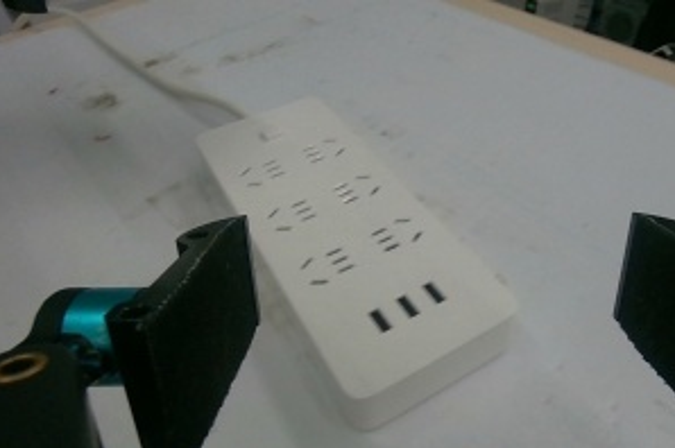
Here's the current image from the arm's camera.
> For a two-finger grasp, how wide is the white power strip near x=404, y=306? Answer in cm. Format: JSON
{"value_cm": 8.4}
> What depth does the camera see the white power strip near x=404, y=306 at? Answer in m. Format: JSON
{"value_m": 0.217}
